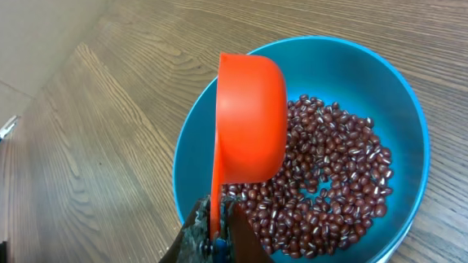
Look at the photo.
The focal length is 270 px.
### Tell me the gap between the fingertips and the orange scoop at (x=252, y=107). Reply in plain English.
The orange scoop is located 40 mm from the end effector's fingertips.

### Relative to my fingertips, how far to the side is the blue bowl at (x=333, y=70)? Reply in plain English.
Taken left-right from the claw, the blue bowl is located 83 mm right.

### The blue bowl — depth? Reply in plain English.
Seen from the camera, the blue bowl lies at a depth of 202 mm.

